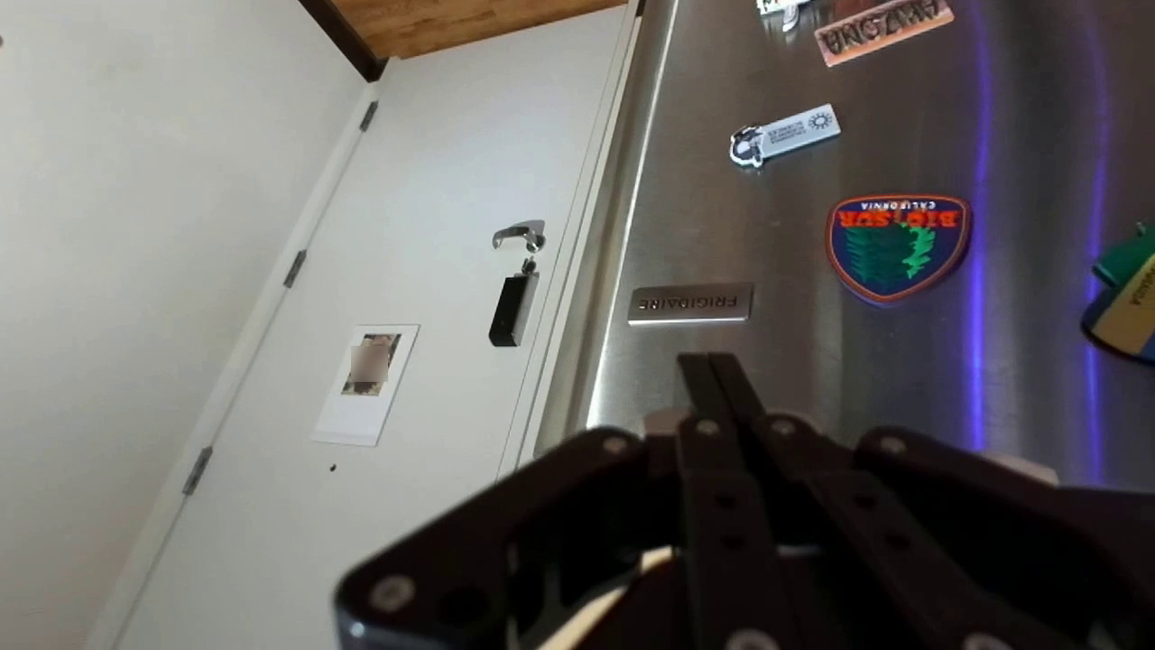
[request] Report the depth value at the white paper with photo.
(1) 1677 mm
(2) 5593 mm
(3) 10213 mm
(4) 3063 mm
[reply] 1
